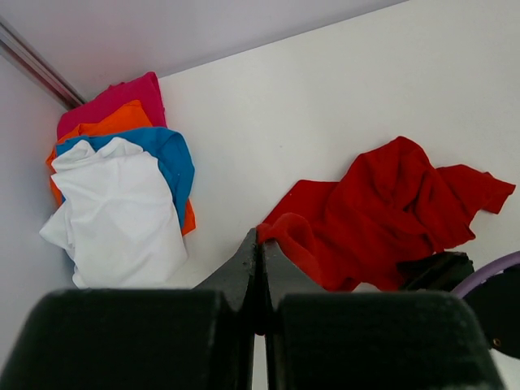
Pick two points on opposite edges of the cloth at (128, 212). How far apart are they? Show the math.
Physical size ~ 16.9 cm
Opposite edges: (56, 212), (175, 212)
Size in the image = 175 - 56 = 119 px
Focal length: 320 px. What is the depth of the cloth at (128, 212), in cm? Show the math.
Depth = focal length * physical size / size in the image = 320 * 16.9 / 119 = 45.4 cm
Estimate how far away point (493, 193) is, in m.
0.447
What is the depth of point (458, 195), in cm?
44.6
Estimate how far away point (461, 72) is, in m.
0.552
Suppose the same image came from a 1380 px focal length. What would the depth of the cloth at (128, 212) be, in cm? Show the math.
Depth = focal length * physical size / size in the image = 1380 * 16.9 / 119 = 196.0 cm
